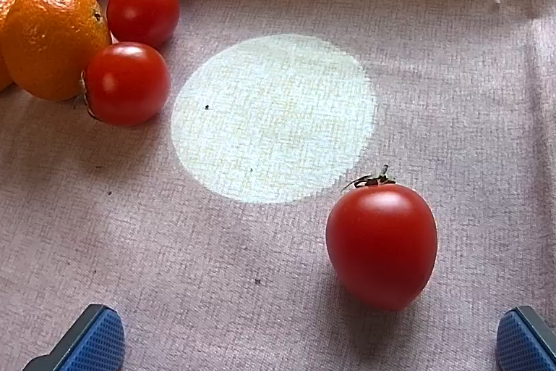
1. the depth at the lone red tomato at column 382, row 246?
Approx. 0.099 m
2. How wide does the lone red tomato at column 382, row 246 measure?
Approx. 0.029 m
